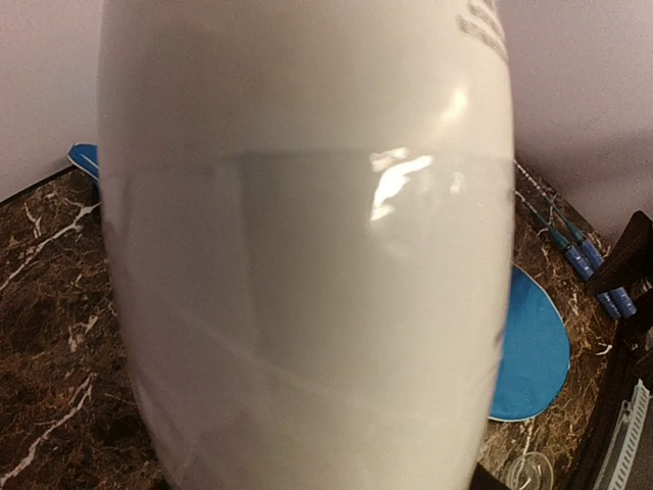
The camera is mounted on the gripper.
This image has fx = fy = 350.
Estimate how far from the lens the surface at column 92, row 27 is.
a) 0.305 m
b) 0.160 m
a
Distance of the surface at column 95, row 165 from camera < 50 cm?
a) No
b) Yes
b
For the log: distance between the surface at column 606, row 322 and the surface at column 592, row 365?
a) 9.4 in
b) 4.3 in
b
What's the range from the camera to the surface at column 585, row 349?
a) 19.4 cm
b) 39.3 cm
b
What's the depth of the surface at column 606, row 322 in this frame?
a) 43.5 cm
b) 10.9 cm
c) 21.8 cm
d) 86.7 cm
a
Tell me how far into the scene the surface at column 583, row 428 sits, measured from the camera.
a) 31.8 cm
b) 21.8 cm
a
